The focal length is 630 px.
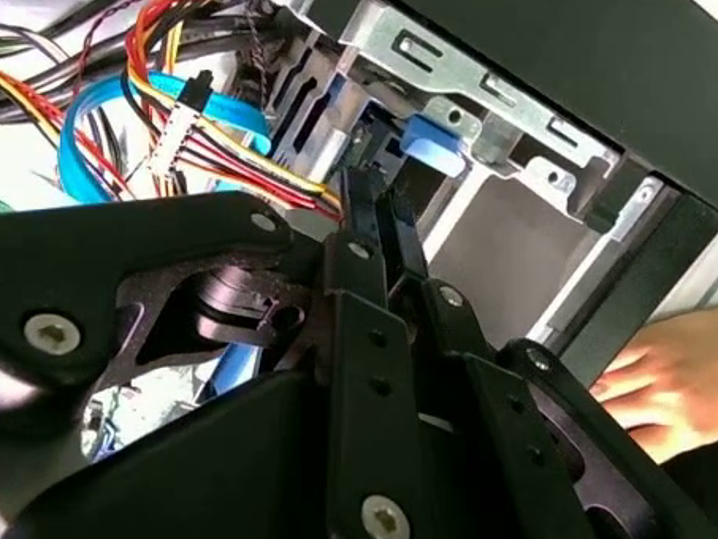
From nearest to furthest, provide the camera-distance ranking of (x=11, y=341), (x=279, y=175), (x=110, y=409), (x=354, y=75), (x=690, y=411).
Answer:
(x=11, y=341), (x=279, y=175), (x=354, y=75), (x=110, y=409), (x=690, y=411)

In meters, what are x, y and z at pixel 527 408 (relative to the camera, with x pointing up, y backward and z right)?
(-0.021, -0.098, 0.026)

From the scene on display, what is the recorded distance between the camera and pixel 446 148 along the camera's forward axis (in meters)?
0.16

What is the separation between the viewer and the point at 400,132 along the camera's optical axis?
0.545 ft

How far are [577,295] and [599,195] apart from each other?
0.102 ft

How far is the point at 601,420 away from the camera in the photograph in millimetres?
116

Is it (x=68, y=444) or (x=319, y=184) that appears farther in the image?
(x=319, y=184)

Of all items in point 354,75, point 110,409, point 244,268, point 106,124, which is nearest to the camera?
point 244,268

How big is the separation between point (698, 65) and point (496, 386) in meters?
0.11

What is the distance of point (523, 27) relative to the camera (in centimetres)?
14.0

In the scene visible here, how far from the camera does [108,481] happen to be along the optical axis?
0.06 meters

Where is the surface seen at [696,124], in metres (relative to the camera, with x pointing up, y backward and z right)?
(0.037, -0.162, 0.086)

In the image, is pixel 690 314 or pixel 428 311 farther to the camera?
pixel 690 314

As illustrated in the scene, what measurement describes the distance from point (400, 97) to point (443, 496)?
11.4 cm

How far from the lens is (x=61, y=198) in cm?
29.2

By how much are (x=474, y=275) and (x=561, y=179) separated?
0.09 metres

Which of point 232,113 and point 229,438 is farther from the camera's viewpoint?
point 232,113

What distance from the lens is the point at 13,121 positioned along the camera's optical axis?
9.29 inches

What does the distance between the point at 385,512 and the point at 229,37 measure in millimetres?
194

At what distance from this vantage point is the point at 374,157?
166 millimetres

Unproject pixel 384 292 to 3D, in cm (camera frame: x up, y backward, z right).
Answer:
(-0.4, -11.4, 0.4)

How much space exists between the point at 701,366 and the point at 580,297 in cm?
28.9

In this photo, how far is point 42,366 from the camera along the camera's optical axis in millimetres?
64
